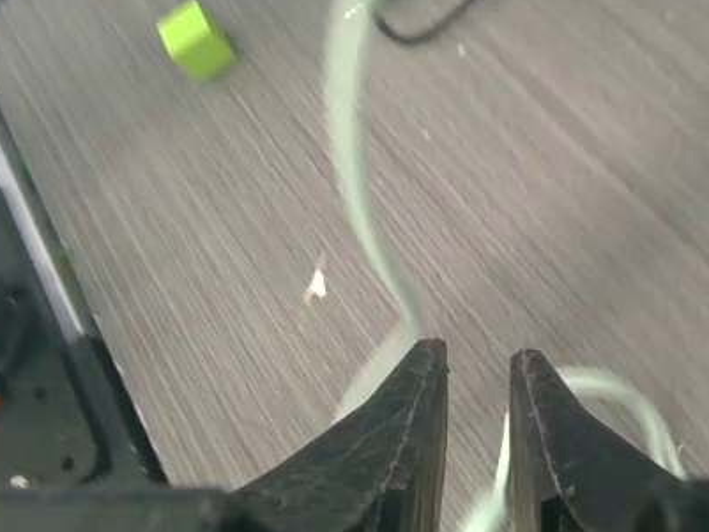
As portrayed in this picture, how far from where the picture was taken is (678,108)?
0.297 meters

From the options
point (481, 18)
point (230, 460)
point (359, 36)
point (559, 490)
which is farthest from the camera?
point (359, 36)

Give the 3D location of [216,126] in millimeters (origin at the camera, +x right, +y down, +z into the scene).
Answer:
(-67, -71, 406)

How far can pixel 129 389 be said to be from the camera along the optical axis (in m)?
0.369

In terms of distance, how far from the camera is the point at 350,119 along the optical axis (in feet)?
1.211

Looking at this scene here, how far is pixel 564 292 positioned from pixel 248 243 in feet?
0.503

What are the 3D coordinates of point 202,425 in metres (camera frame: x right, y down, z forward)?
(-0.063, 0.069, 0.345)

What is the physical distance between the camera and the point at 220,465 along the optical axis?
0.333 meters

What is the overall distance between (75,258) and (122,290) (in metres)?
0.040

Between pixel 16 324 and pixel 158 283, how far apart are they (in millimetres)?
67

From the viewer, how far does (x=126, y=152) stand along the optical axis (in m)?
0.429

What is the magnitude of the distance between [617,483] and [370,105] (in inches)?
12.13

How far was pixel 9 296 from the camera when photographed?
0.404 m

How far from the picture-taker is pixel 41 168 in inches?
17.81

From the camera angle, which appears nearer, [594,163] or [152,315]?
[594,163]

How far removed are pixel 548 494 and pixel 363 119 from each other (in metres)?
0.304

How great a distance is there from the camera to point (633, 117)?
304 millimetres

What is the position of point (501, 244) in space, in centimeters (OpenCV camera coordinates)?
(6.1, -0.9, 31.1)

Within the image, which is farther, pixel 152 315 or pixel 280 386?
pixel 152 315

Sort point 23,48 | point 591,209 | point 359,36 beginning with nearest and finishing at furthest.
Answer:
point 591,209, point 359,36, point 23,48

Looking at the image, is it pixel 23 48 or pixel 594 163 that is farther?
pixel 23 48

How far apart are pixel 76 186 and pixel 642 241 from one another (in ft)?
0.978

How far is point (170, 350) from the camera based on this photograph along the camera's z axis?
0.367 meters
